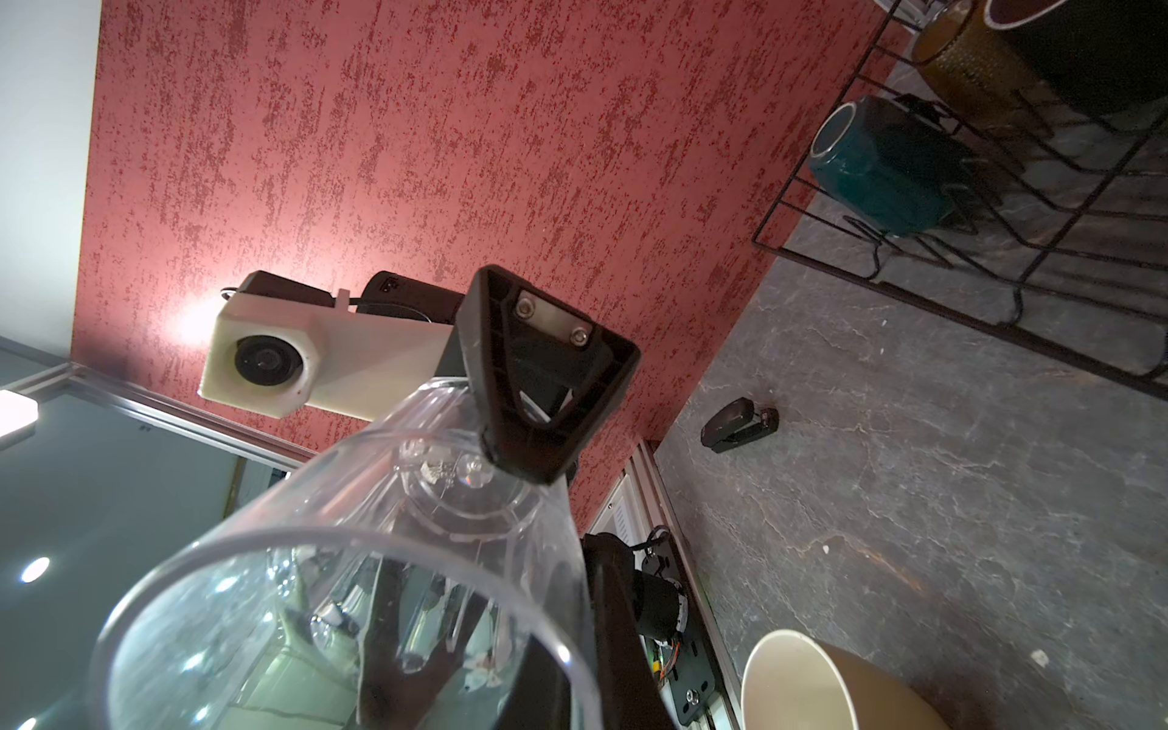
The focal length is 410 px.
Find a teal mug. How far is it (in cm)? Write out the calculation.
Position in the image: (882, 160)
Edge pixels: (825, 122), (954, 209)
Size in pixels = sqrt((954 - 825)**2 + (209 - 122)**2) = 156 px
True size ~ 13.0 cm
Depth = focal length * true size / size in pixels = 410 * 13.0 / 156 = 34.2 cm
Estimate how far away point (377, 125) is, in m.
0.581
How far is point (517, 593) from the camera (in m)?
0.067
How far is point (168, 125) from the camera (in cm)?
56.6
